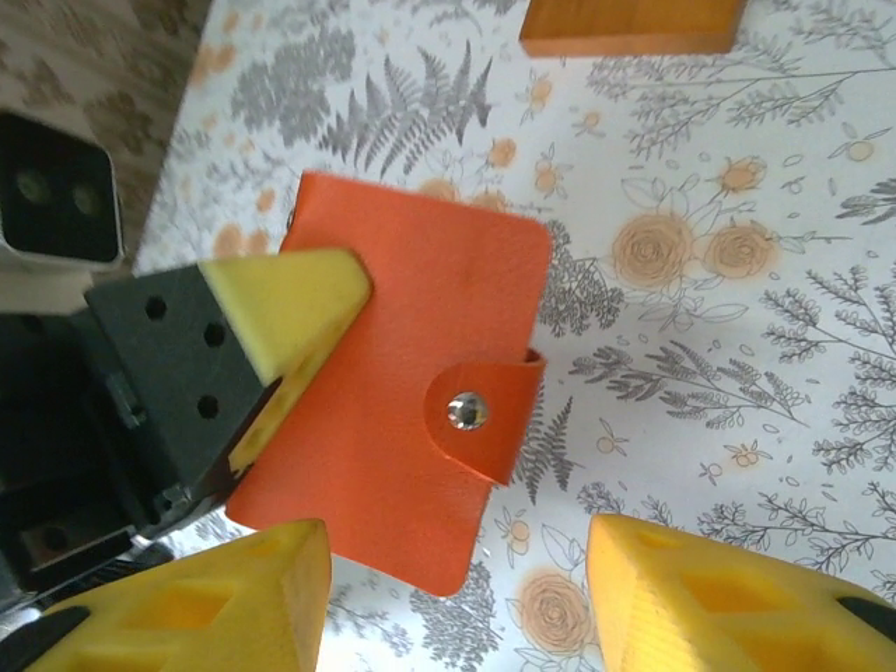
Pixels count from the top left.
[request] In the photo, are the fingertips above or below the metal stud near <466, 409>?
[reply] Below
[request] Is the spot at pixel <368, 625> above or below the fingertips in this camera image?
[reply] Below
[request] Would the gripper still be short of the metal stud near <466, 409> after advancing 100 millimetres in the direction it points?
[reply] Nope
